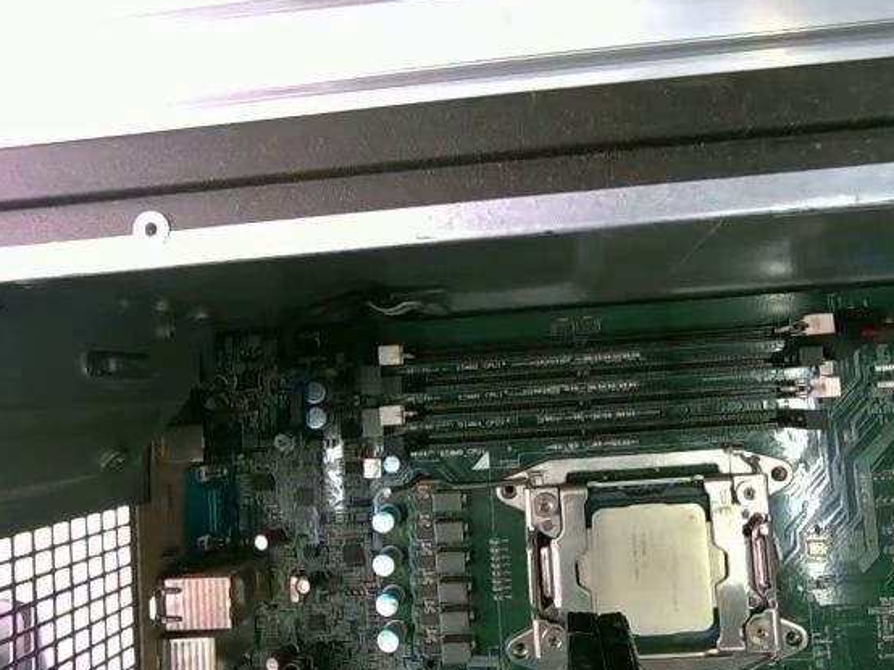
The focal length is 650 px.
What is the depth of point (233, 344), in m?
0.239
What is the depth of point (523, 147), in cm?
8.2
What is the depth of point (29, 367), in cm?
13.2
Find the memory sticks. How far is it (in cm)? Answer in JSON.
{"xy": [593, 394], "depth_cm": 22.6}
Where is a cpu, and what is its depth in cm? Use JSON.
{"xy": [646, 565], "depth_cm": 21.4}
